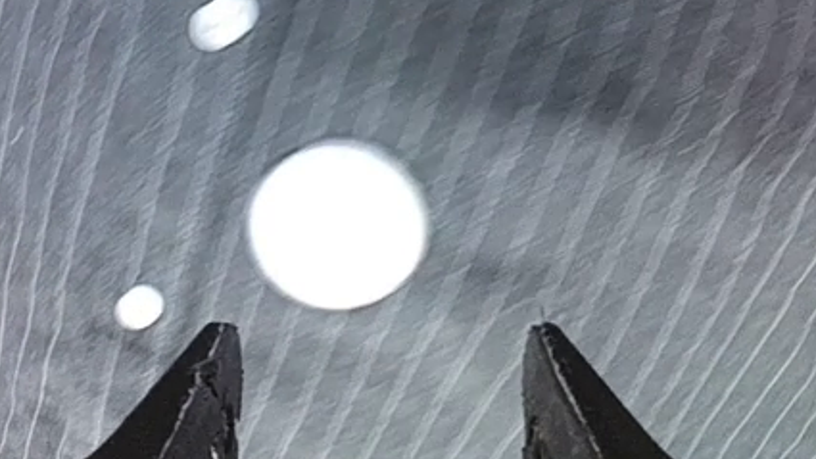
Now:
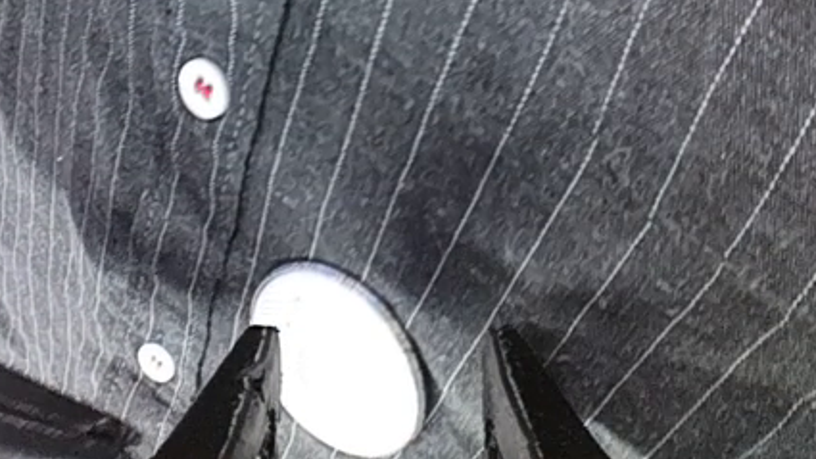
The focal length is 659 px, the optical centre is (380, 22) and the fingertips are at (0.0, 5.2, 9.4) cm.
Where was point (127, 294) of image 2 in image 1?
[107, 247]
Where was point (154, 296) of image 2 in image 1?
[144, 234]
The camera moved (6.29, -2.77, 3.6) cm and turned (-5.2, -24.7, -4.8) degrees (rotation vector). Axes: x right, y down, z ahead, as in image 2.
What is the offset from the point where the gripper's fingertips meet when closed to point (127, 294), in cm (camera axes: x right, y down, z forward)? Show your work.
Match in image 1: (107, 247)
Lens distortion: large, but it mostly cancels out here
With the camera's turn undone = (107, 247) rotated by (5.2, 24.7, 4.8) degrees = (395, 157)
Disparity in x = 395 - 127 = 268 px
Pixels from centre = 395 - 380 = 15 px
Depth = (focal length * move right - pixels from centre * move ahead) / disparity = (659 * 6.29 - 15 * 3.6) / 268 = (4145.11 - 54) / 268 = 4091.11 / 268 = 15.3 cm
Right of the camera ~ -6.6 cm
Down from the camera ~ 7.1 cm
Offset = (right, down, depth) - fingertips = (-6.6, 7.1, 15.3) - (0.0, 5.2, 9.4) = (-6.6, 1.9, 5.9) cm
Would the fingertips close on that exact spot? no
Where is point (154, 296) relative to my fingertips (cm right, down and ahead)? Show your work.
Match in image 1: (144, 234)
Lens distortion: large, but it mostly cancels out here
With the camera's turn undone = (144, 234) rotated by (5.2, 24.7, 4.8) degrees = (426, 151)
Disparity in x = 426 - 154 = 272 px
Pixels from centre = 426 - 380 = 46 px
Depth = (focal length * move right - pixels from centre * move ahead) / disparity = (659 * 6.29 - 46 * 3.6) / 272 = (4145.11 - 165.6) / 272 = 3979.51 / 272 = 14.6 cm
Right of the camera ~ -5.5 cm
Down from the camera ~ 6.7 cm
Offset = (right, down, depth) - fingertips = (-5.5, 6.7, 14.6) - (0.0, 5.2, 9.4) = (-5.5, 1.5, 5.2) cm
Would the fingertips close on that exact spot? no
